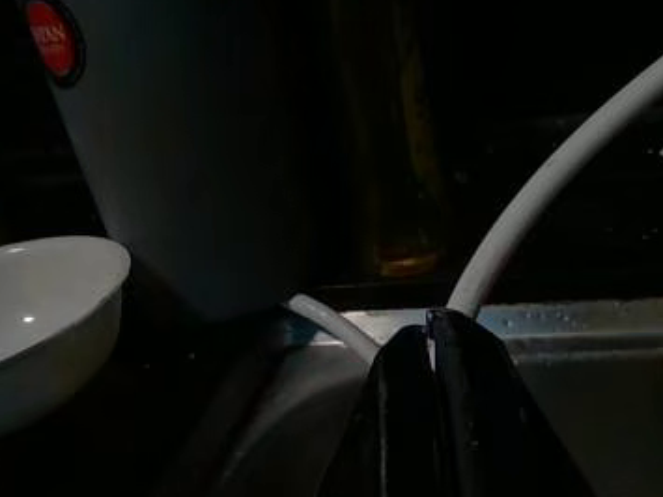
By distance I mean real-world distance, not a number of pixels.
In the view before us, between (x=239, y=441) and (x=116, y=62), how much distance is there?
18.9 cm

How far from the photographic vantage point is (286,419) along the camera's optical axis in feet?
1.264

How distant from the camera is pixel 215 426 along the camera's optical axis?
36.5 cm

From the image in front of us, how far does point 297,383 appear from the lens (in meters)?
0.400

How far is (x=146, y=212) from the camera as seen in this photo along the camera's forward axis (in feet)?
1.279

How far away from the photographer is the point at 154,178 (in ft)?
1.243

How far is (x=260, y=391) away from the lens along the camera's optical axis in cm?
39.8

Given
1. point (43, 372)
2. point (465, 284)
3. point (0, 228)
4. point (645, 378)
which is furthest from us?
point (0, 228)

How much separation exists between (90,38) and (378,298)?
0.653 feet

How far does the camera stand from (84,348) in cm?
32.8

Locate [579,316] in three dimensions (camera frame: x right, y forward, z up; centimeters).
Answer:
(12.9, 38.3, -3.5)

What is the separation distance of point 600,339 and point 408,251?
114mm

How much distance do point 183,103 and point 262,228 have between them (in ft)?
0.257

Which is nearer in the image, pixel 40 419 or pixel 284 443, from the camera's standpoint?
pixel 40 419

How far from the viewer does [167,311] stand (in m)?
0.412

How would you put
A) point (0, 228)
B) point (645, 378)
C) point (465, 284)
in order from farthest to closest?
point (0, 228) → point (645, 378) → point (465, 284)

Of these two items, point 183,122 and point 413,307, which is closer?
point 183,122

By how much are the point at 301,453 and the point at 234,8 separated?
22.0 centimetres

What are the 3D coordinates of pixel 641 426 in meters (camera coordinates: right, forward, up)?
(0.141, 0.335, -0.081)

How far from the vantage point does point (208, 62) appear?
35.9cm

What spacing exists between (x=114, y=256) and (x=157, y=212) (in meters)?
0.031

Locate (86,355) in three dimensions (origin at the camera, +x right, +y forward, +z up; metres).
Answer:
(-0.106, 0.331, -0.046)

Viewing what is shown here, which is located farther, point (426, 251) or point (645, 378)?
point (426, 251)
